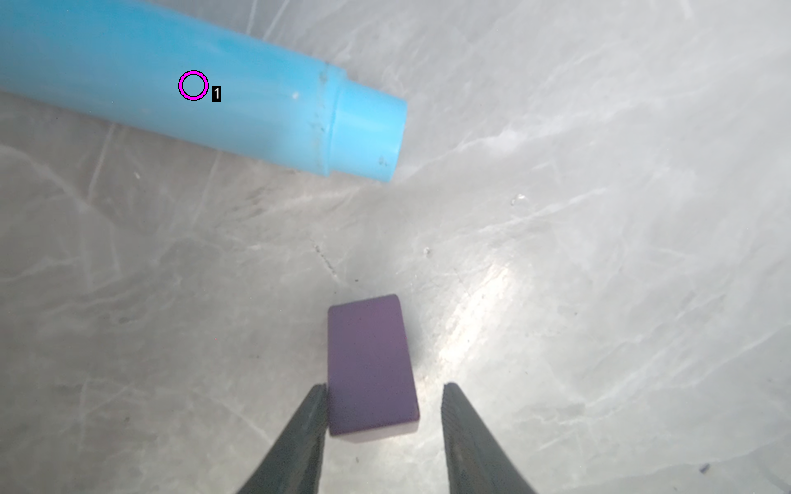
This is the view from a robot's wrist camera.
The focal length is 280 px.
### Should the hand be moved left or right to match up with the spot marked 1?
Left.

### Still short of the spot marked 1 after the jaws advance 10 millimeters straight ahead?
Yep.

